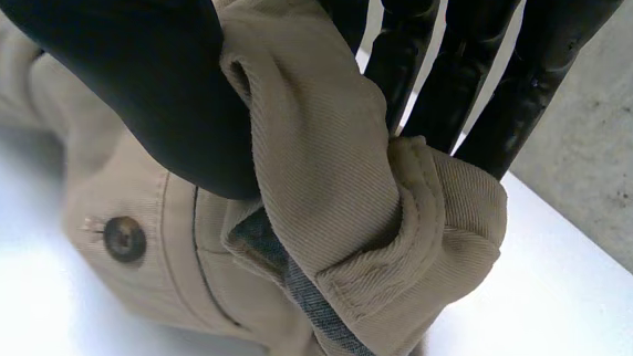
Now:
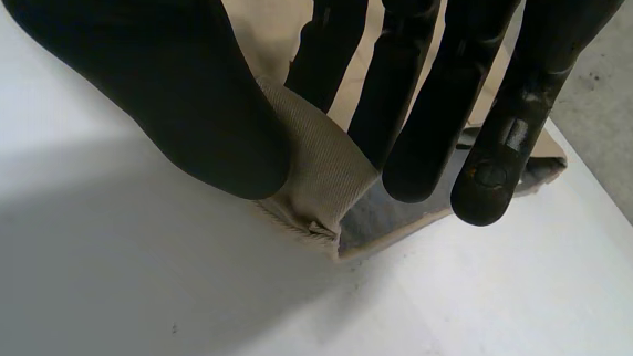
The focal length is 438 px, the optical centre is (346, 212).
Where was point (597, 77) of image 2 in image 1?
[625, 195]
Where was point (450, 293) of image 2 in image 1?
out of view
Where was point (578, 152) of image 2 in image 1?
[627, 268]
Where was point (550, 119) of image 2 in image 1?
[590, 240]
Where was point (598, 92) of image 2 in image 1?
[630, 208]
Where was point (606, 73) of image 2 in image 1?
out of view
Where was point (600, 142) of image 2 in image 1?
out of view
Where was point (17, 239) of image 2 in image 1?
out of view
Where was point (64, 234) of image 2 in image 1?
out of view
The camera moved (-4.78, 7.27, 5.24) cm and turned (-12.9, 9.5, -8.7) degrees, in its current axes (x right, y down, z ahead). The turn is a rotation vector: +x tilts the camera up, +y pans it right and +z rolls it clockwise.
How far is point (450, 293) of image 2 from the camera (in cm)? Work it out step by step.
Match in image 1: out of view, so can't triangulate
Depth by eye ≈ 22.0 cm
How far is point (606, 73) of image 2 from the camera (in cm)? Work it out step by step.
Match in image 1: out of view, so can't triangulate
Depth by eye ≈ 58.6 cm
